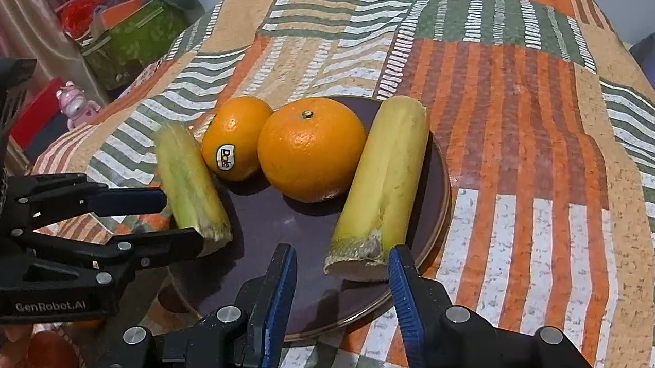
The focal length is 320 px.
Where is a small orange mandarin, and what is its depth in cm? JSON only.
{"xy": [230, 140], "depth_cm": 20.1}
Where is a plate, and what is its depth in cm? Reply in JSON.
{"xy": [264, 218], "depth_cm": 21.1}
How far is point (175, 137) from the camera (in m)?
0.218
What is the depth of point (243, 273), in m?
0.184
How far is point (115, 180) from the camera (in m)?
0.300
